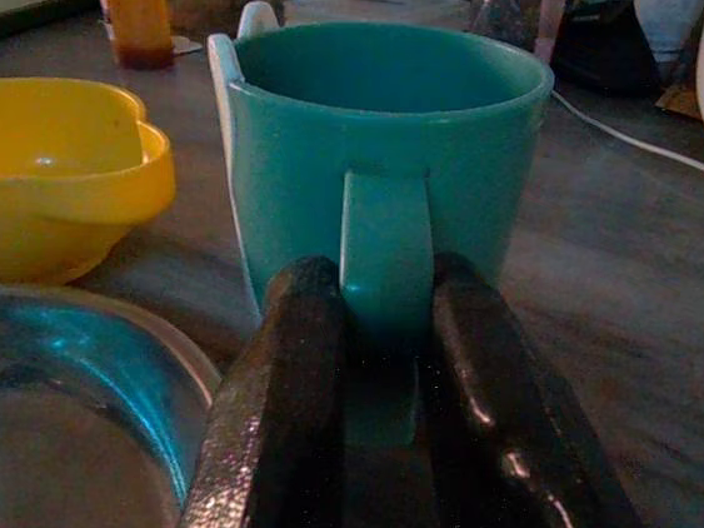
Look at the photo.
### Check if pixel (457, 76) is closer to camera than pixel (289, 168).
no

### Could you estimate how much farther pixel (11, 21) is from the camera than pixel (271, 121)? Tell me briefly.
38.4 centimetres.

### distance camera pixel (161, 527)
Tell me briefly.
Around 11.2 centimetres.

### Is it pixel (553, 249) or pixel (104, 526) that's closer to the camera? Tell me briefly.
Pixel (104, 526) sits closer.

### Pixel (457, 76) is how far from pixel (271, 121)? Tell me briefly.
My estimate is 8.1 centimetres.

